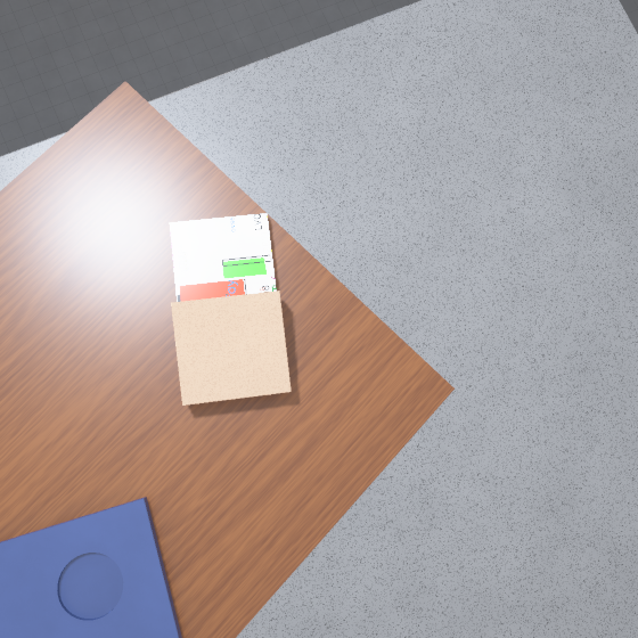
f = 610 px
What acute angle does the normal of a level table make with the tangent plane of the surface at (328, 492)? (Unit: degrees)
90

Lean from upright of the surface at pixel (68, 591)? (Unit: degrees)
90

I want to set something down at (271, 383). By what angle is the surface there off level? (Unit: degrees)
8

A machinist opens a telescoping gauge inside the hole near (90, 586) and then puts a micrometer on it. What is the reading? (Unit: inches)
2.0

